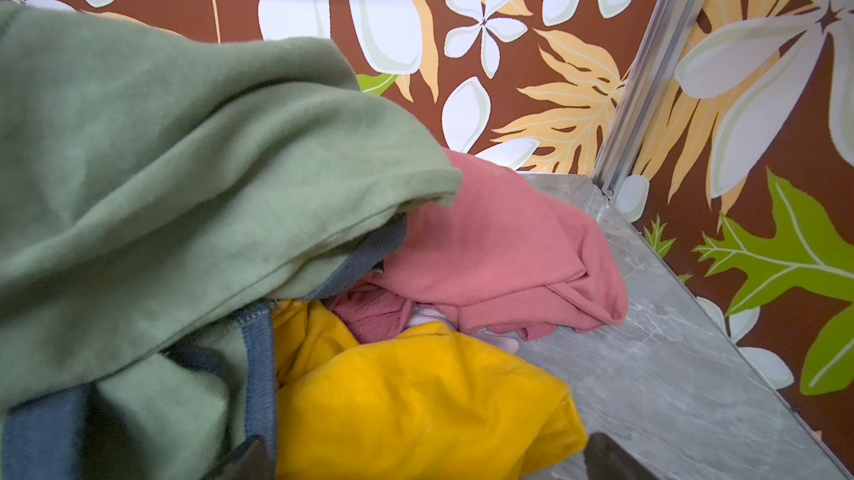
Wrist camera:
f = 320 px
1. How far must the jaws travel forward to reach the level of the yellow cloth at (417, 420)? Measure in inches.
Approx. 1.3 inches
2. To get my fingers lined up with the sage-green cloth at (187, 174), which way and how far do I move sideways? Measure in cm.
6.9 centimeters to the left
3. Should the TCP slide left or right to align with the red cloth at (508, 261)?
Right
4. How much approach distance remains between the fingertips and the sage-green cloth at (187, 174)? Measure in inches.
Approx. 1.4 inches
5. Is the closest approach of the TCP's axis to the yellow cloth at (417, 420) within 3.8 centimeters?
Yes
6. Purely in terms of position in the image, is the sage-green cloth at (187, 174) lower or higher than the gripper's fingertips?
Higher
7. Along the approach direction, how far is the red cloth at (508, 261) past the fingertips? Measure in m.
Approx. 0.137 meters
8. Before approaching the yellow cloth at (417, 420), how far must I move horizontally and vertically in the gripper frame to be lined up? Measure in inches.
0.1 inches to the left, then 1.0 inches down
